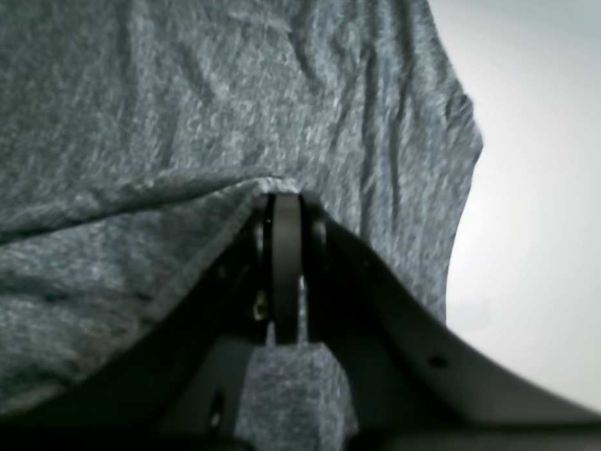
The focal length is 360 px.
How far into the scene is the spot at [362, 56], counting from the camera? Round it.
20 centimeters
What's the distance from my viewpoint to the T-shirt near [74, 122]? Round it.
16 centimeters
Please tell me the depth of the spot at [317, 135] as seen from the camera. Round it.
18 centimeters
How far is the spot at [565, 109] from where the picture was taken? Round it.
22 centimeters
Distance of the spot at [285, 236] from camera < 20 centimeters? True or false?
true
